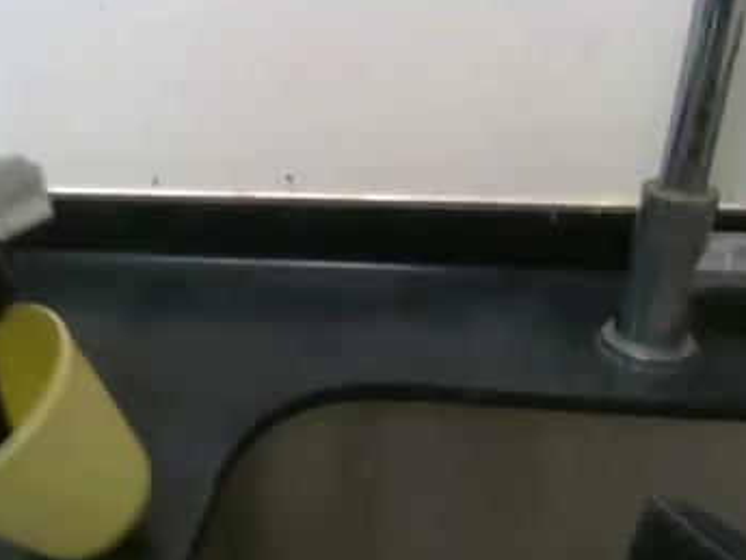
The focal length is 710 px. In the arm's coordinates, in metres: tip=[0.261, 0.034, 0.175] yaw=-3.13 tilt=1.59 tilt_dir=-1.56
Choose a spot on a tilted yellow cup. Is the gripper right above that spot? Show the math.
Tilted yellow cup: pixel (48, 440)
Spot straight below the gripper: below the image
Error right in the image: about -0.091 m
Error up in the image: about 0.115 m
Image right, in the arm's axes = (cos(yaw), sin(yaw)) = (cos(-3.13), sin(-3.13)) = (-1.000, -0.012)
Image up, in the arm's axes = (-sin(yaw), cos(yaw)) = (0.012, -1.000)
Move = error right * image right + error up * image up = -0.091 * (-1.000, -0.012) + 0.115 * (0.012, -1.000) = (0.092, -0.114) m
Target = tip + move = (0.261, 0.034) + (0.092, -0.114) = (0.353, -0.080) m
Distance to move = sqrt(0.092^2 + (-0.114)^2) = 0.146 m
Lined up (within 0.02 m)? 0.146 >= 0.02, so no
